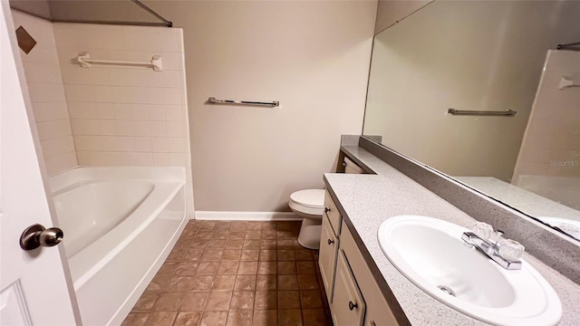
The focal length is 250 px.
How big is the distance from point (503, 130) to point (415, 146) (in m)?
0.58

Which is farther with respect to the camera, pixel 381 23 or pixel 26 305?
pixel 381 23

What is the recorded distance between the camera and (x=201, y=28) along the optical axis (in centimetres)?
205

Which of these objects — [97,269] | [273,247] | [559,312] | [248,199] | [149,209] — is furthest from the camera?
[248,199]

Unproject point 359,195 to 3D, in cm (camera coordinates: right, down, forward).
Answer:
(34, 16, 122)

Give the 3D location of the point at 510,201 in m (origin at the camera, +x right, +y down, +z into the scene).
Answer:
(0.84, 0.15, 0.94)

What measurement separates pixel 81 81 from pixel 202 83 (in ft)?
3.17

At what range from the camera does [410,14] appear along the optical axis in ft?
5.57

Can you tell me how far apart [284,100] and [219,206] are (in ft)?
4.02

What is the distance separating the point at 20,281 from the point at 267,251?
5.22 ft

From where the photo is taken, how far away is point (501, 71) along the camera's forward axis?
46.2 inches

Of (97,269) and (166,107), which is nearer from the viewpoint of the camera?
(97,269)

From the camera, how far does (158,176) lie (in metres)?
2.30

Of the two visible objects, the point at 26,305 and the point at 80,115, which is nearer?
the point at 26,305

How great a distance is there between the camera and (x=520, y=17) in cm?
108

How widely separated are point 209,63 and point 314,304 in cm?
200

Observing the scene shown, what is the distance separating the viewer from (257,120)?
7.48 feet

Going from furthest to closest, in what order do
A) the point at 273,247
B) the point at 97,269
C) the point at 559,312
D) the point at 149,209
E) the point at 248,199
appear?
the point at 248,199 → the point at 273,247 → the point at 149,209 → the point at 97,269 → the point at 559,312

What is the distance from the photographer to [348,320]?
101 cm

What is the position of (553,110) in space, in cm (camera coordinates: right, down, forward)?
(97, -19, 92)

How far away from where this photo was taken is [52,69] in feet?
6.45

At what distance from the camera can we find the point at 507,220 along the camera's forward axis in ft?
2.93

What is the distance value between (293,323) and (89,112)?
230 centimetres
